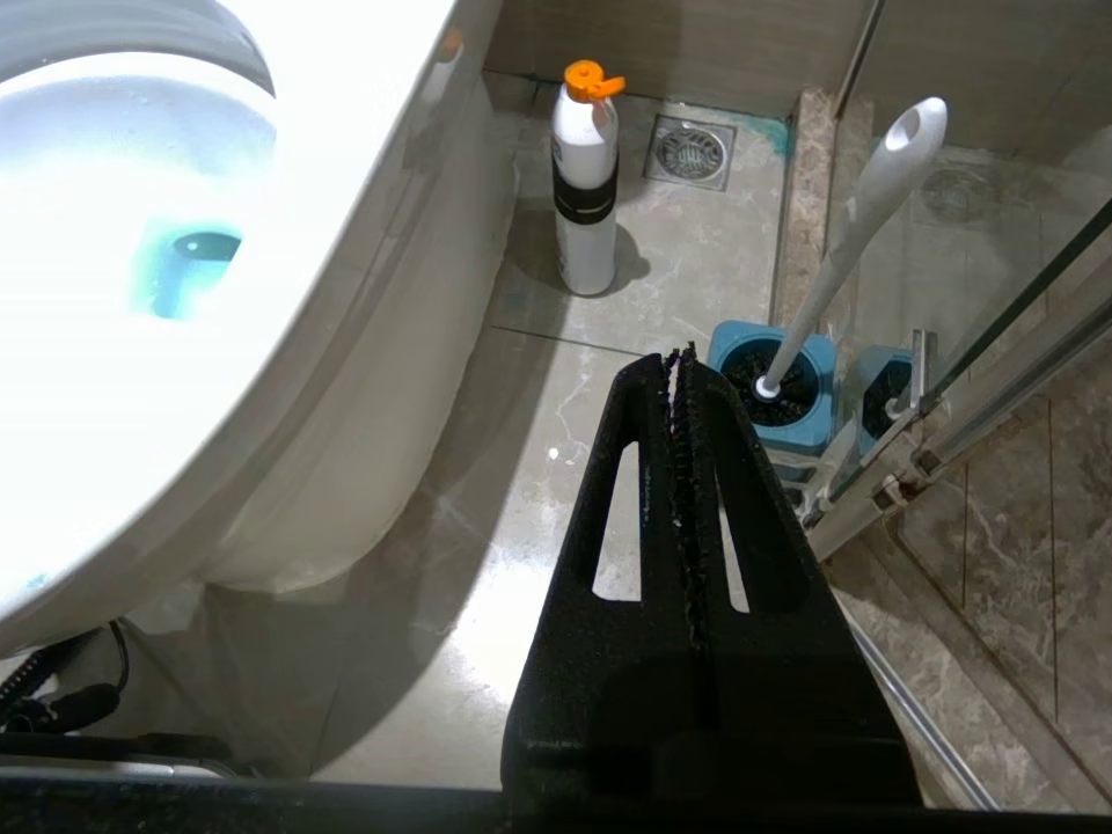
Prompt: Moving straight from the camera at a steady speed, which of the white bottle located at column 584, row 119 or the floor drain would be reached sooner?
Response: the white bottle

Prompt: If someone looks at a mirrored copy of this photo, which side, left or right, should they search for the blue holder located at column 800, row 438?
Response: left

Prompt: Which way should the wrist camera pan, left or right, to push the blue holder located at column 800, row 438 out of the image soonest?
Response: left

